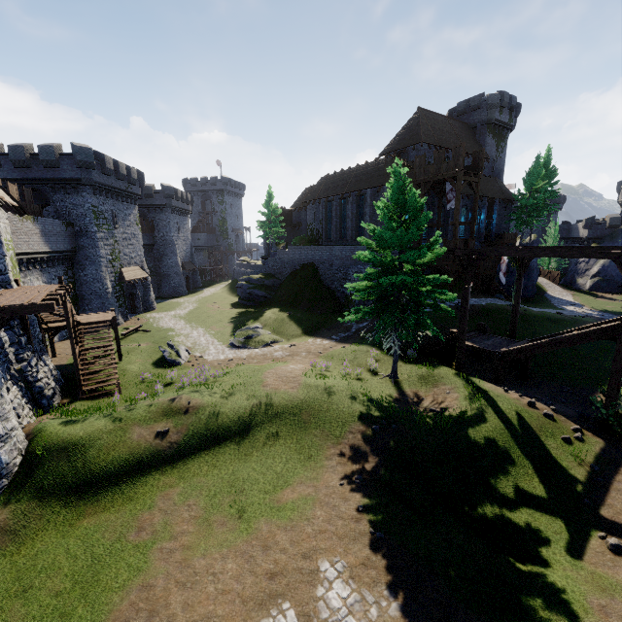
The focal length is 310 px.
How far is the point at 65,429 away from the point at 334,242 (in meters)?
33.1

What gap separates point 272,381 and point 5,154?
3291 centimetres

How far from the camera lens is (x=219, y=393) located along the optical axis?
15.4m

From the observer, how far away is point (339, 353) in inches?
862

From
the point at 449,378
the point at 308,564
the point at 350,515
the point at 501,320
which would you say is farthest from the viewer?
the point at 501,320

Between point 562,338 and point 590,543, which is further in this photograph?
point 562,338

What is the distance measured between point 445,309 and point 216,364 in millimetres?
15225

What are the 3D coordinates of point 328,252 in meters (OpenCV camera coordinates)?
(1.86, -6.45, 34.09)

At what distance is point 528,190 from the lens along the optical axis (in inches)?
1673

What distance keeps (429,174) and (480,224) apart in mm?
17731

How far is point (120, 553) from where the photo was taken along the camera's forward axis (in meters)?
8.52

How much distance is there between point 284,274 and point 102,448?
32794 mm

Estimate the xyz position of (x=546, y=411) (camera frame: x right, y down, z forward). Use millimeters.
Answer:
(9603, 4099, 12672)

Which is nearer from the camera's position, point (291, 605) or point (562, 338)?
point (291, 605)

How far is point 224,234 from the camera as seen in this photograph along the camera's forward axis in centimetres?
7588

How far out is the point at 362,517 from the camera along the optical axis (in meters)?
9.20

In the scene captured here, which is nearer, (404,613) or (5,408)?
(404,613)

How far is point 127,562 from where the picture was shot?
8266 mm

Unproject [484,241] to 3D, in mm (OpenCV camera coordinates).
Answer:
(23881, -9566, 42812)

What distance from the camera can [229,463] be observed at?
470 inches

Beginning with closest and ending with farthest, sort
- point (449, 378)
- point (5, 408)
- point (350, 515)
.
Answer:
1. point (350, 515)
2. point (5, 408)
3. point (449, 378)

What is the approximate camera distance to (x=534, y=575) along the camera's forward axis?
746 centimetres

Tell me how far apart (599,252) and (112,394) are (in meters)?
23.7
